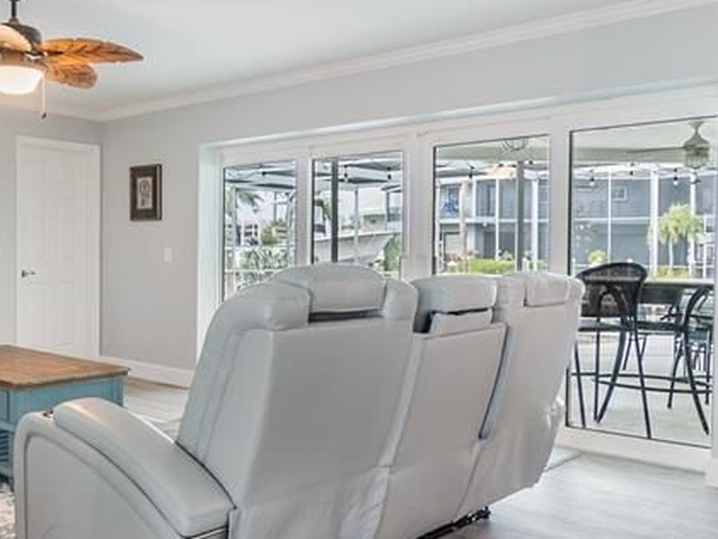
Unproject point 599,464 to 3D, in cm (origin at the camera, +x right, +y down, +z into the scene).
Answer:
(119, 101, 452)

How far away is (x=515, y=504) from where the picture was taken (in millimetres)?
3698

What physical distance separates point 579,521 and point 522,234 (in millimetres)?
2020

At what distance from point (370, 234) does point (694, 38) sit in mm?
2297

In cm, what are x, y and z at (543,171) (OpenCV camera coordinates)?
(101, -56, 505)

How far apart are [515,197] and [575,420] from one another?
1.34 metres

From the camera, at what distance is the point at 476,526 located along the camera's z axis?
334 cm

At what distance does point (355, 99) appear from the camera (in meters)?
5.52

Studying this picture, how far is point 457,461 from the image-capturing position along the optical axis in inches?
113

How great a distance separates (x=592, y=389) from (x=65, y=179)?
14.8ft

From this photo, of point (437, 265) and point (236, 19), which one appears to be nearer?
point (236, 19)

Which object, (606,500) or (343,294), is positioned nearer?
(343,294)

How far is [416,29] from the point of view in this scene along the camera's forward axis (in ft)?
15.8

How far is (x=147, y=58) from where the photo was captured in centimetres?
519

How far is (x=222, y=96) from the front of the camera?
6217 millimetres

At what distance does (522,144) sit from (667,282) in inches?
43.9

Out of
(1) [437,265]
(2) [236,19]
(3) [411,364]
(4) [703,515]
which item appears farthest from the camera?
(1) [437,265]

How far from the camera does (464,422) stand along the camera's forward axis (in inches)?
111

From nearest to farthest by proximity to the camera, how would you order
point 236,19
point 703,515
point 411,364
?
point 411,364 → point 703,515 → point 236,19

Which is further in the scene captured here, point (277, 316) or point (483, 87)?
point (483, 87)

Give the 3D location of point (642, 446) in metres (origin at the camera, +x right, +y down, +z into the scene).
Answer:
(1.45, 0.94, 4.72)

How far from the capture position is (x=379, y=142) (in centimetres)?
567

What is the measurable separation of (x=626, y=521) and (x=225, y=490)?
216cm
